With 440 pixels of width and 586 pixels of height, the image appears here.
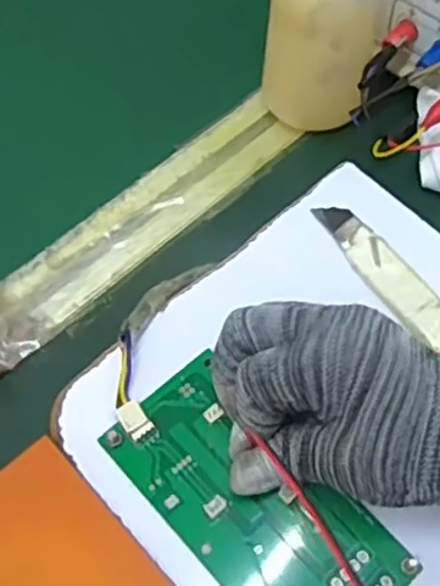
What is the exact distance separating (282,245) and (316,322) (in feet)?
0.331

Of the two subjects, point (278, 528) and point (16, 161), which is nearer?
point (278, 528)

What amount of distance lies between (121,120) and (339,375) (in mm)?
348

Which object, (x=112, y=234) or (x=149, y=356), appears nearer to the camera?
(x=149, y=356)

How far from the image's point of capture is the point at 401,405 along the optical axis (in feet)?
0.873

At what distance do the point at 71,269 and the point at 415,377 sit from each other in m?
0.203

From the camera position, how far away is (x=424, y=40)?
41.6cm

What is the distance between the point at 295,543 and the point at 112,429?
0.305 ft

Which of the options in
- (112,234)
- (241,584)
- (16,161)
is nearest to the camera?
(241,584)

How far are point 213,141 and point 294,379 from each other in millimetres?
206

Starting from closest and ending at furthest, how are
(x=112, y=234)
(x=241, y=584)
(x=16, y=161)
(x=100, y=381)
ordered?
(x=241, y=584) < (x=100, y=381) < (x=112, y=234) < (x=16, y=161)

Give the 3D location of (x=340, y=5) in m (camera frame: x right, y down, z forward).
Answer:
(0.063, -0.149, 0.373)

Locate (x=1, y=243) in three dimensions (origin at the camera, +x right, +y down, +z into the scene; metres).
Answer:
(-0.150, -0.035, 0.526)

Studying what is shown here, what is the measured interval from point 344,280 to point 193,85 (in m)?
0.260

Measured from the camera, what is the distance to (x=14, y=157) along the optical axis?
532 mm

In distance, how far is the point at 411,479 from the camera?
26.9cm

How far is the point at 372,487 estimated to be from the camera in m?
0.274

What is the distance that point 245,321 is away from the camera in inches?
11.81

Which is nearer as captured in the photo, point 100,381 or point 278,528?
point 278,528

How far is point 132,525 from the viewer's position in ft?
1.034

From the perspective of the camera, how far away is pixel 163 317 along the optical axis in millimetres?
362

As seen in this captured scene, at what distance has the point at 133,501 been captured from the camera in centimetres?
32.0

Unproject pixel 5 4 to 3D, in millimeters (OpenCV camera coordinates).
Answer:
(-150, -204, 532)
